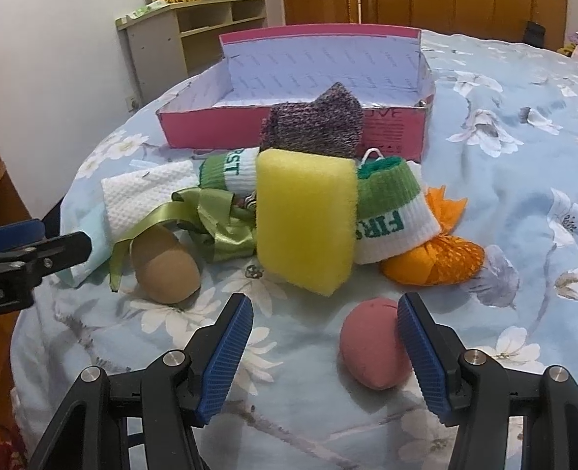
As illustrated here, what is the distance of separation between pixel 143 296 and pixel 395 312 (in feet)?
0.512

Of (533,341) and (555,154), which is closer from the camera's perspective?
(533,341)

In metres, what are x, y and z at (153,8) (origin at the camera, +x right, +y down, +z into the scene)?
(-0.734, -1.113, 1.098)

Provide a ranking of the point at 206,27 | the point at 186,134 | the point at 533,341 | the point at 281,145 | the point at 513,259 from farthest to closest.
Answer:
the point at 206,27 → the point at 186,134 → the point at 281,145 → the point at 513,259 → the point at 533,341

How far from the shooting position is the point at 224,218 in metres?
0.209

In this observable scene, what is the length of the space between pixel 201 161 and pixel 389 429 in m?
0.269

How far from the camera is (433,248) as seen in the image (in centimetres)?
15.4

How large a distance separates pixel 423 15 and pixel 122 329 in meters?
3.109

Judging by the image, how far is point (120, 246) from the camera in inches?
6.32

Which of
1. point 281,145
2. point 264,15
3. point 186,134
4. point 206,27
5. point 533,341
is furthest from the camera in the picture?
point 264,15

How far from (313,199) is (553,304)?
0.149 meters

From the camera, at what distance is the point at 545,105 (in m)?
0.303

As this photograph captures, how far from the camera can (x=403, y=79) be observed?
0.327 m

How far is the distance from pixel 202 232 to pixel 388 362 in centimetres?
13.5

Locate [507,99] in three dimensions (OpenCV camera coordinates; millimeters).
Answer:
(310, -195, 320)

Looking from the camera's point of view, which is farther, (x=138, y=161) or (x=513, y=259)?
(x=138, y=161)

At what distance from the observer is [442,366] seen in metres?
0.069

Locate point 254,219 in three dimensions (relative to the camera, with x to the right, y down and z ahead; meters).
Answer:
(-0.024, -0.010, 0.206)

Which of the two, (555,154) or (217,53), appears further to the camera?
(217,53)

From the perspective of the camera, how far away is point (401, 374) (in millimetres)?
111

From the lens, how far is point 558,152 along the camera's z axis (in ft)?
0.710

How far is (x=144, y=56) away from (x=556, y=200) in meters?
1.729

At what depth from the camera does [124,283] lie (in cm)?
19.2
